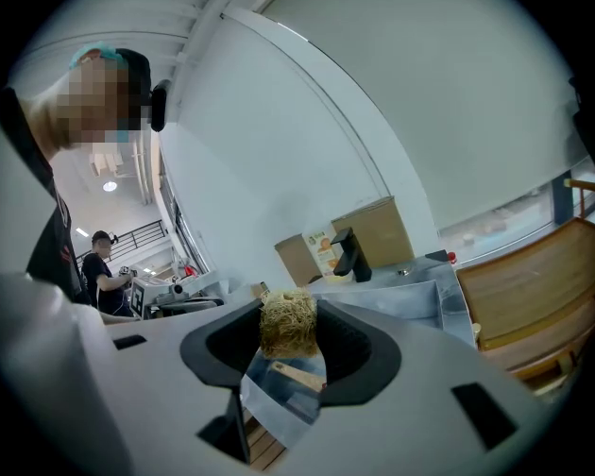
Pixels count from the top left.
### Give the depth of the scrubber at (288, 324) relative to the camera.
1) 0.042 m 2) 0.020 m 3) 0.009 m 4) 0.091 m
4

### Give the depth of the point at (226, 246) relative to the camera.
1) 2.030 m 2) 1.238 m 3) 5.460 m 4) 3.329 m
2

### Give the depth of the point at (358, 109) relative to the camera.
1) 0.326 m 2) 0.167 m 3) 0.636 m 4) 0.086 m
1

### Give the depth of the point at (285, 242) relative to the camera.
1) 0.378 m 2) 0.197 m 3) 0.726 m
3

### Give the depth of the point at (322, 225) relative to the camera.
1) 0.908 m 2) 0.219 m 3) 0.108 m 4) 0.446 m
4

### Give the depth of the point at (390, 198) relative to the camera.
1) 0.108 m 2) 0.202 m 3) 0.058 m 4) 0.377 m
4

